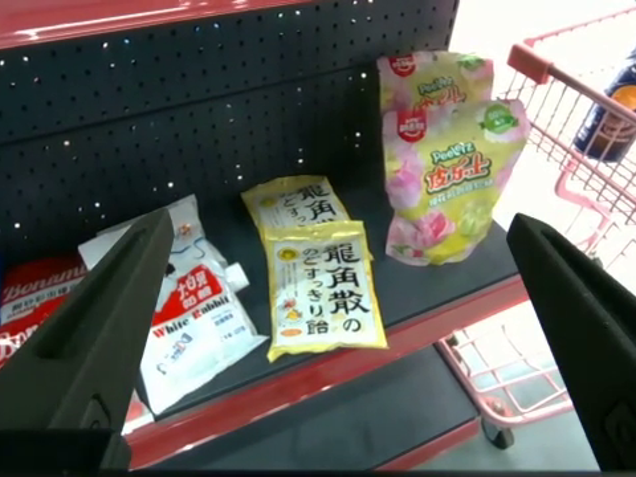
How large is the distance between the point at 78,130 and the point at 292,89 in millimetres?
261

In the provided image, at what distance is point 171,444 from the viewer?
1.424ft

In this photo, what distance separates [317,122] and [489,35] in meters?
0.294

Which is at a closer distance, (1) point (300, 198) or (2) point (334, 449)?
(1) point (300, 198)

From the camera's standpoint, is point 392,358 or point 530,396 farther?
point 530,396

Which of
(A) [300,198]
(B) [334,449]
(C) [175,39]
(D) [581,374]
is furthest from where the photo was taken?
(B) [334,449]

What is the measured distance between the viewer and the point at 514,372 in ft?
3.021

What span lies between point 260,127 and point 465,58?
11.55 inches

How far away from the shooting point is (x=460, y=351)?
905 millimetres

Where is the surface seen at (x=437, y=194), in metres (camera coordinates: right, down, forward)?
(0.139, -0.051, 0.509)

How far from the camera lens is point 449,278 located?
0.559 meters

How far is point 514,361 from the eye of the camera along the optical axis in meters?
0.899

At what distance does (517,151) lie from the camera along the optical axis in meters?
0.503

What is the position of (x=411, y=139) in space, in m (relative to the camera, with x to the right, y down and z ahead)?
(0.102, -0.107, 0.480)

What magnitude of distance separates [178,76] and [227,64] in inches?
2.30

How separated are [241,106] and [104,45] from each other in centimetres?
16.8

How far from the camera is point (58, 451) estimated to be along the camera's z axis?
0.060 metres

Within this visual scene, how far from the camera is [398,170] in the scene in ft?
1.589

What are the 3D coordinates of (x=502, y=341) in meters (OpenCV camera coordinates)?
(0.404, 0.226, 0.954)

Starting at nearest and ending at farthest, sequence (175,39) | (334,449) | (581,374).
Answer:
(581,374)
(175,39)
(334,449)

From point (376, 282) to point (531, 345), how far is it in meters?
0.594

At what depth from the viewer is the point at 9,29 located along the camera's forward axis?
0.500ft

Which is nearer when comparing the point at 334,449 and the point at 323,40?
the point at 323,40
